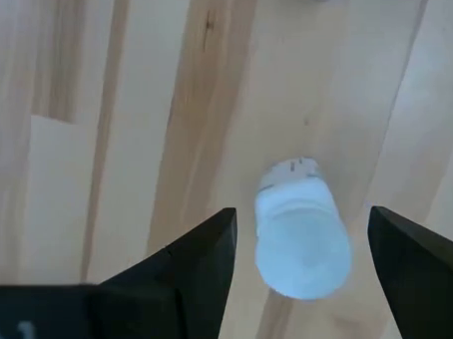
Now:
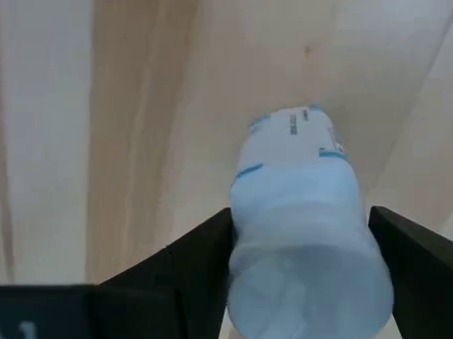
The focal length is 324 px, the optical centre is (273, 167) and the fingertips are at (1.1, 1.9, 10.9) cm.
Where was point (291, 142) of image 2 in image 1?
[291, 174]
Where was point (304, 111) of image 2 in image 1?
[300, 159]
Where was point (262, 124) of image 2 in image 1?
[273, 168]
